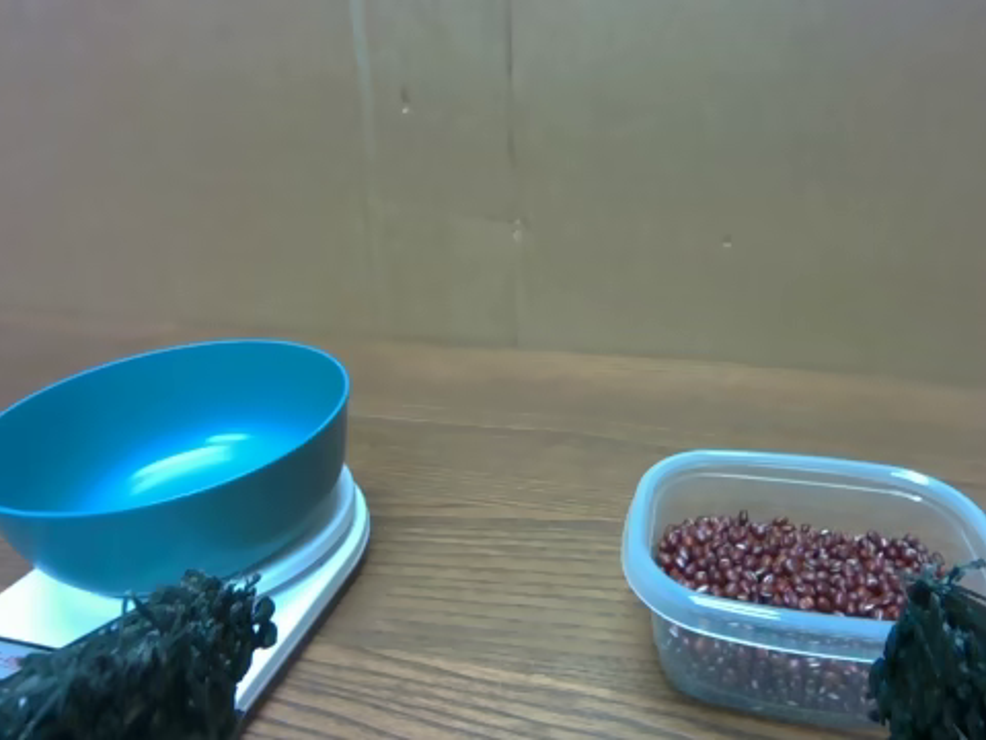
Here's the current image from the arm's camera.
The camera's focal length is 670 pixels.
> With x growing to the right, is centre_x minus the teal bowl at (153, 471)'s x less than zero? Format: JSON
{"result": "no"}
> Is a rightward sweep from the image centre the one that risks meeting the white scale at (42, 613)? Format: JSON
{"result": "no"}
